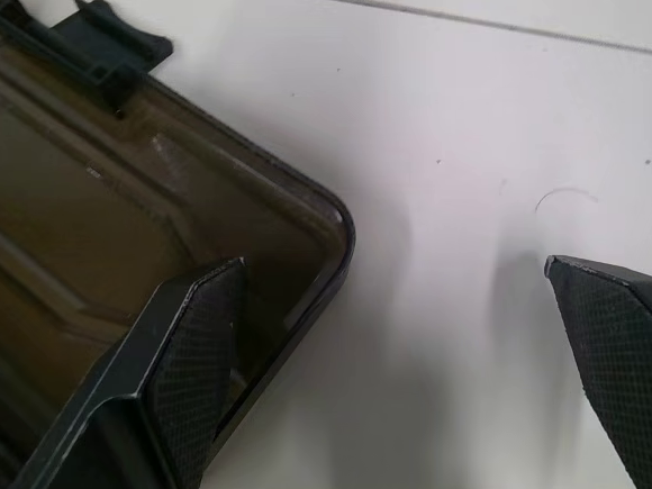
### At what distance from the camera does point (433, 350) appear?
About 4.1 inches.

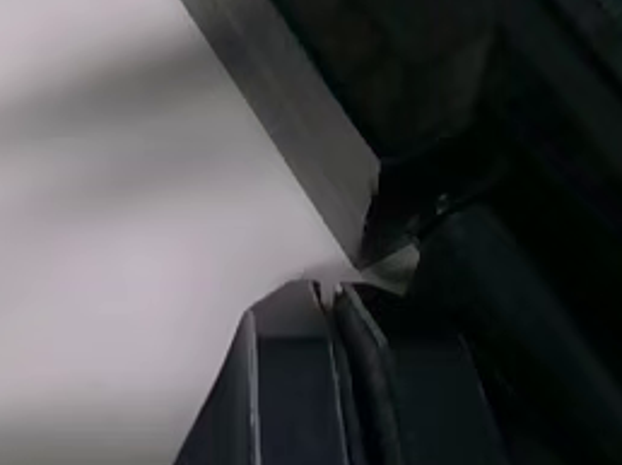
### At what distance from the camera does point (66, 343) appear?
About 3.9 inches.

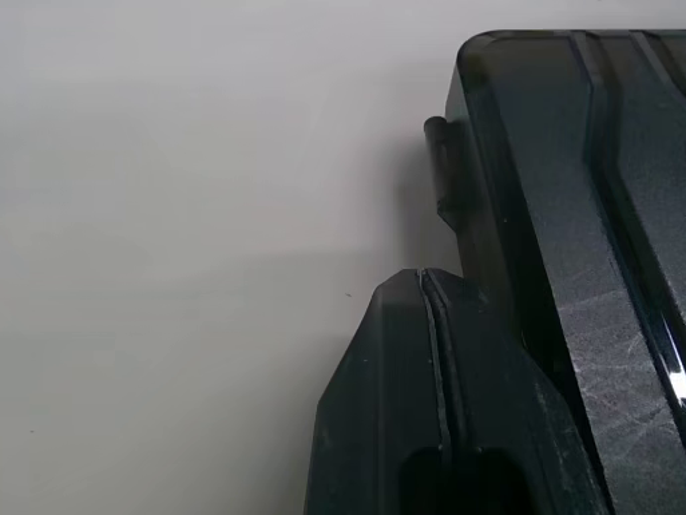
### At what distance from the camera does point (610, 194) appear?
About 3.7 inches.

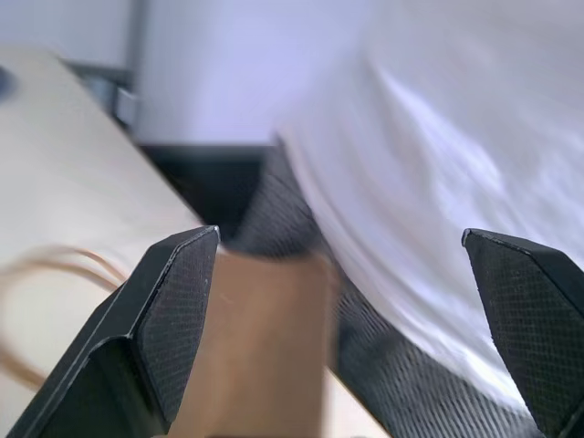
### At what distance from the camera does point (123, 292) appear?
About 2.5 inches.

